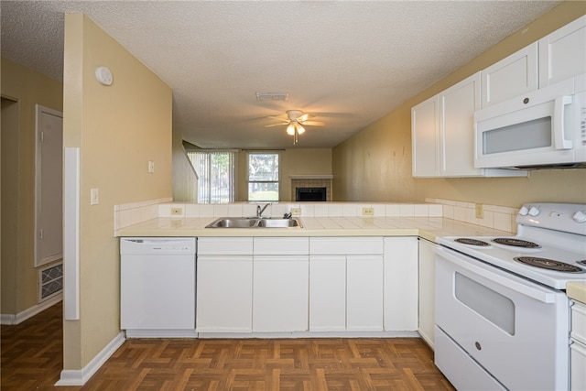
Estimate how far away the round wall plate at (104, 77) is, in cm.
185.2
